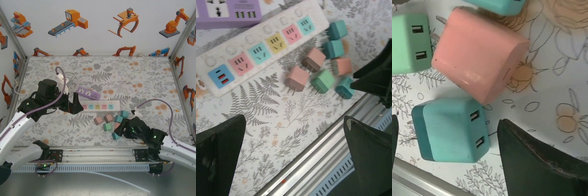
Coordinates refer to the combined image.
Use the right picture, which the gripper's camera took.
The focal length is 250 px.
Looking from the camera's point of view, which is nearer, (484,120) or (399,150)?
(484,120)

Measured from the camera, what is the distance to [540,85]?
151 millimetres

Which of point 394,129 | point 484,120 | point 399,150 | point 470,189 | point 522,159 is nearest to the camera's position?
point 522,159

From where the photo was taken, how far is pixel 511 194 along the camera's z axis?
122 mm

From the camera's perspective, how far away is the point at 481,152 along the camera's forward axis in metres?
0.166

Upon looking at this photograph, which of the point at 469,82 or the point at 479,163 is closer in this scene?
the point at 469,82

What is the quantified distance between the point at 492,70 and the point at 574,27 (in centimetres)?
4.8

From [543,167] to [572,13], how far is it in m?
0.087

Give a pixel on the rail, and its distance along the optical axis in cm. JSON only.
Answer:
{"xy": [436, 191], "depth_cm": 21.6}

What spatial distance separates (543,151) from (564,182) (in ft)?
0.099

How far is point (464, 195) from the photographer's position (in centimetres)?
20.2

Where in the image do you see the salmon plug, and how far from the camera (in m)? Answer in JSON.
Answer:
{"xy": [479, 54], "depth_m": 0.132}

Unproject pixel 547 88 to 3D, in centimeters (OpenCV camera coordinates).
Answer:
(3.2, -0.6, 15.0)

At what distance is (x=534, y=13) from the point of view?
0.465 ft

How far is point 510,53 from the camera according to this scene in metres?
0.127

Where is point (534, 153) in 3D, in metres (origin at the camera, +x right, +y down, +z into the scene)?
(0.016, 0.020, 0.095)

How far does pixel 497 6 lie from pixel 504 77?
0.129 feet

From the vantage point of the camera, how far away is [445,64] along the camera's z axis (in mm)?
144

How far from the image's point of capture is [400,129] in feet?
0.714

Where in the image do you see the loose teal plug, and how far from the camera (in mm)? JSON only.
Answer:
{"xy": [452, 131], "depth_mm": 157}
